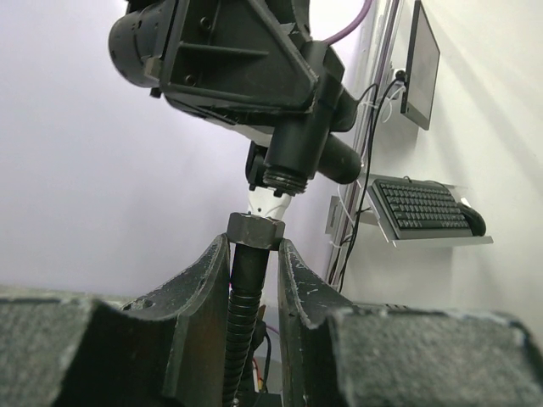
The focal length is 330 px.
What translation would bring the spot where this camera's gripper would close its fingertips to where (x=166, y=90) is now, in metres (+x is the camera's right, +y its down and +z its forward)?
(-0.047, -0.077, 0.020)

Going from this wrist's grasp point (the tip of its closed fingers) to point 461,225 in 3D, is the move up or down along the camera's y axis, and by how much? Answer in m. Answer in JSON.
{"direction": "down", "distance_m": 0.032}

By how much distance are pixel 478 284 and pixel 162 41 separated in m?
1.211

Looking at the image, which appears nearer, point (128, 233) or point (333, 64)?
point (333, 64)

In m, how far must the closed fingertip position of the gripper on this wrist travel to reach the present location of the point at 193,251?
0.720

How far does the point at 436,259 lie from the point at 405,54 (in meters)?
0.611

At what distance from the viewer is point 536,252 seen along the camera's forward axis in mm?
1047

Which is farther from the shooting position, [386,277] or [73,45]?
[386,277]

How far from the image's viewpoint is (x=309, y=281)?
0.094 metres

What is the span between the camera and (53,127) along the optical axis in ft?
2.411

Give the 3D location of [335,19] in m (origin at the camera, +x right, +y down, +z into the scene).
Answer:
(0.159, -0.456, 0.805)

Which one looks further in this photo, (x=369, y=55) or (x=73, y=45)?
(x=369, y=55)

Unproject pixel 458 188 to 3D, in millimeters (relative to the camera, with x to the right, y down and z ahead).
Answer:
(558, -50, 978)

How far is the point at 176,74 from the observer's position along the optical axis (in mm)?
167

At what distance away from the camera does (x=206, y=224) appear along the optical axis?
0.828 meters

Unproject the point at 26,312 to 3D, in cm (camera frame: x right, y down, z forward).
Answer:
(-2.5, 1.1, 3.3)

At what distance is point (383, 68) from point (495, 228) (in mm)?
646

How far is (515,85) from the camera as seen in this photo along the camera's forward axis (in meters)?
0.928

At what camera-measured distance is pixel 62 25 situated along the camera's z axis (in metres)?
0.698

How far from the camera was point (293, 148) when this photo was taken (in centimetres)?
14.1

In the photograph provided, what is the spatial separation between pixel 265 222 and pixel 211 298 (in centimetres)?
5.7

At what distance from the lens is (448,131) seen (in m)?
0.942

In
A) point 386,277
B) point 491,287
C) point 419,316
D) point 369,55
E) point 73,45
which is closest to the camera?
point 419,316

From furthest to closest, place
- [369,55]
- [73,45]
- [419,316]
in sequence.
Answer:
[369,55] → [73,45] → [419,316]

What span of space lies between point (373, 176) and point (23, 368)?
75.9cm

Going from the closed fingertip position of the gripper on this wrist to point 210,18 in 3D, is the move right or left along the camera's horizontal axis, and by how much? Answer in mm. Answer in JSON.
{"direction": "left", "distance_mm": 25}

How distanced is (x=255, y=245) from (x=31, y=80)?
822 millimetres
